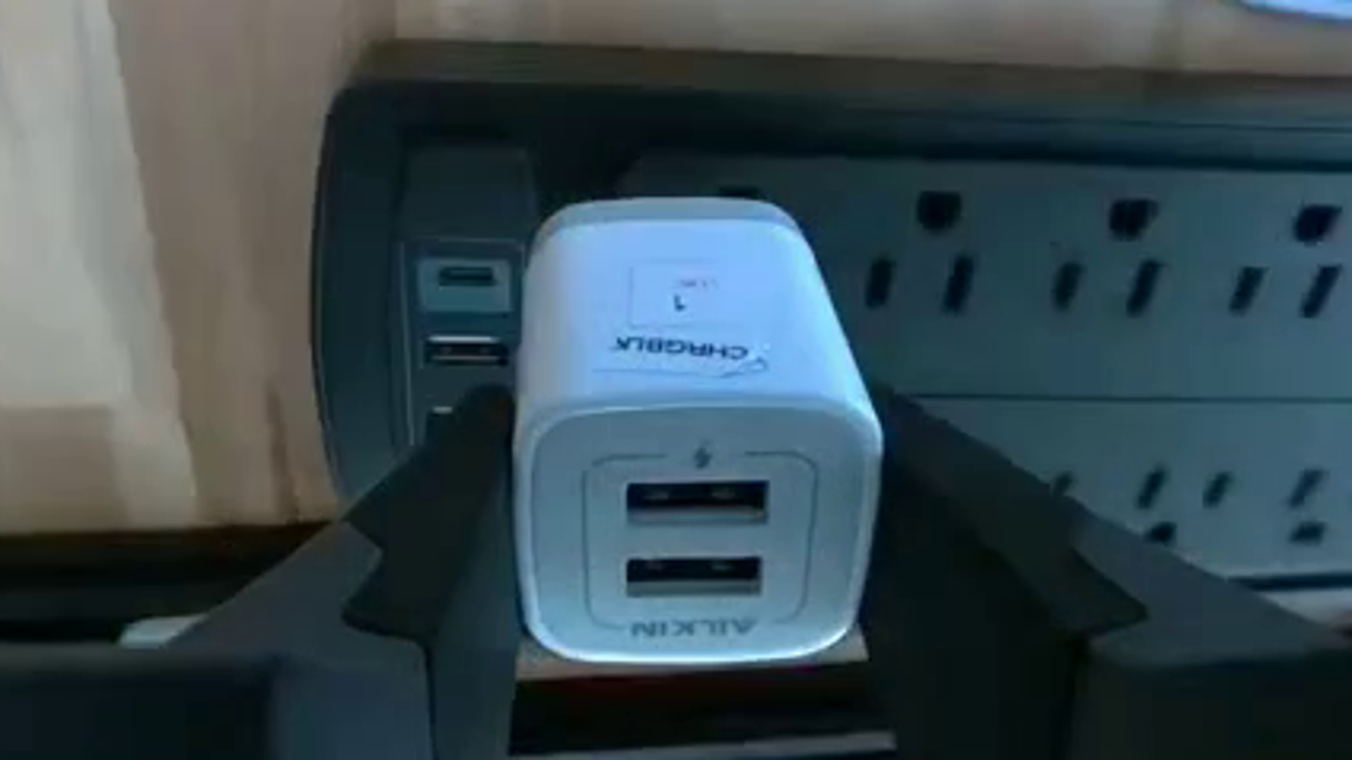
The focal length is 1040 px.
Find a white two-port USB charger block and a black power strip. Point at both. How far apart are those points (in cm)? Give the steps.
White two-port USB charger block: at (685, 430), depth ≈ 8.4 cm
Black power strip: at (1229, 319), depth ≈ 16.7 cm
Offset across the image ≈ 9.6 cm
Depth offset = 16.7 − 8.4 = 8.3 cm
Total distance = √(offset across the image² + depth offset²) = √(9.6² + 8.3²) = 12.7 cm
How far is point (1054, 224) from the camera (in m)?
0.156
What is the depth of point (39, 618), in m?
0.185
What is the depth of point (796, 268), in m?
0.100
